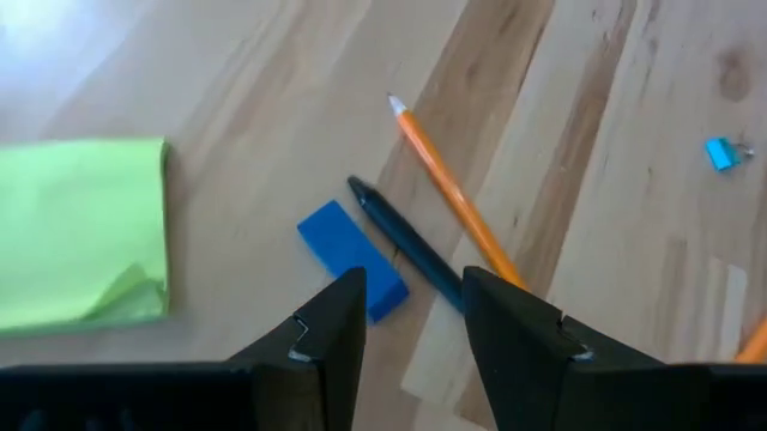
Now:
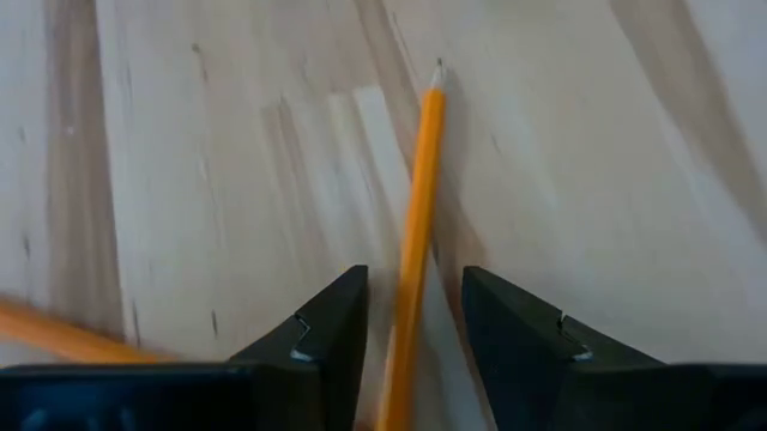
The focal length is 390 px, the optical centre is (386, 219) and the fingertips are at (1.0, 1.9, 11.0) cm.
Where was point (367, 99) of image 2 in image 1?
[735, 277]
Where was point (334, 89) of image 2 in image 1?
[718, 255]
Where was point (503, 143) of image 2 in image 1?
out of view
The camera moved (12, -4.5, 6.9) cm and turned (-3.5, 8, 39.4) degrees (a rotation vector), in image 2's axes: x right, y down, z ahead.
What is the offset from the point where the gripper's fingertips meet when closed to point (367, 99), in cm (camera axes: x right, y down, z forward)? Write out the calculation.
Same point in image 1: (735, 277)
Lens distortion: small
With the camera's turn undone = (735, 277) rotated by (3.5, -8, -39.4) degrees = (609, 54)
Shift in x = 609 - 367 = 242 px
Pixels from centre = 609 - 386 = 223 px
Depth = (focal length · move right - pixels from centre · move ahead) / shift = (390 · 12 - 223 · 6.9) / 242 = (4680 - 1538.7) / 242 = 3141.3 / 242 = 13.0 cm
Right of the camera = (x - centre x) · depth / focal length = (367 - 386) · 13.0 / 390 = -0.6 cm
Down from the camera = (y - centre y) · depth / focal length = (99 - 219) · 13.0 / 390 = -4.0 cm
From the fingertips = (right, down, depth) - fingertips = (-0.6, -4.0, 13.0) - (1.0, 1.9, 11.0) = (-1.6, -5.9, 2.0) cm
Would closing now pinch that exact spot? no
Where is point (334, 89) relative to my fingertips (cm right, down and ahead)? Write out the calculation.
Same point in image 1: (718, 255)
Lens distortion: small
With the camera's turn undone = (718, 255) rotated by (3.5, -8, -39.4) degrees = (586, 47)
Shift in x = 586 - 334 = 252 px
Pixels from centre = 586 - 386 = 200 px
Depth = (focal length · move right - pixels from centre · move ahead) / shift = (390 · 12 - 200 · 6.9) / 252 = (4680 - 1380) / 252 = 3300 / 252 = 13.1 cm
Right of the camera = (x - centre x) · depth / focal length = (334 - 386) · 13.1 / 390 = -1.7 cm
Down from the camera = (y - centre y) · depth / focal length = (89 - 219) · 13.1 / 390 = -4.4 cm
From the fingertips = (right, down, depth) - fingertips = (-1.7, -4.4, 13.1) - (1.0, 1.9, 11.0) = (-2.7, -6.3, 2.1) cm
Would closing now pinch that exact spot? no
